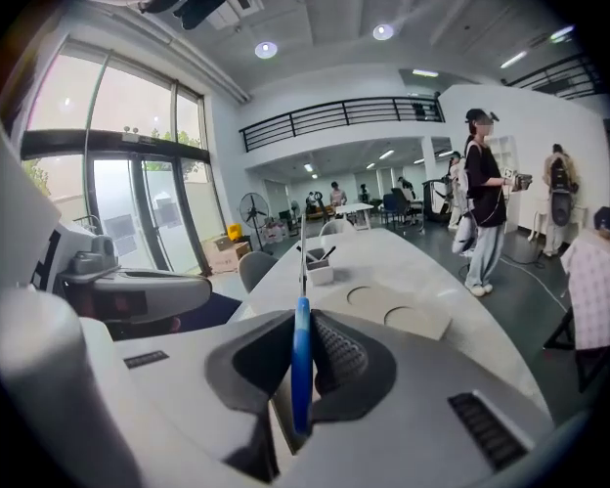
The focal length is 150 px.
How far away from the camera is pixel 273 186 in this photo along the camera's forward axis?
18.005 feet

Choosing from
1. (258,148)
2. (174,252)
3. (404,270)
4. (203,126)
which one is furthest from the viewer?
(258,148)

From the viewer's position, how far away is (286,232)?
4.499 m

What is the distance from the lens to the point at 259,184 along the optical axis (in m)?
4.482

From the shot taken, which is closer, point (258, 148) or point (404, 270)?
point (404, 270)

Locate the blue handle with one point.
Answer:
[301,357]

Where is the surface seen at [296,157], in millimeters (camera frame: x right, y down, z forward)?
(-260, -2664, 4139)

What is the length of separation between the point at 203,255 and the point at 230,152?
8.462 ft

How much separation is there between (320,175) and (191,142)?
4.455 meters

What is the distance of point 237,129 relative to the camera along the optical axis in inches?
128.88

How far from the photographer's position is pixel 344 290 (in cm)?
33.9

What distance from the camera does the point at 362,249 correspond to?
66.8 centimetres

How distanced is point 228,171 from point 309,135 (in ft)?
7.196

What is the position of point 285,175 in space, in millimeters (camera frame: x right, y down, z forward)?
(-756, -2701, 5438)

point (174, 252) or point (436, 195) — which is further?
point (436, 195)

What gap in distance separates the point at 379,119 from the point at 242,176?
395.4cm

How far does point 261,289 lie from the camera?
516mm

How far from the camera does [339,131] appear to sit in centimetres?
298.9
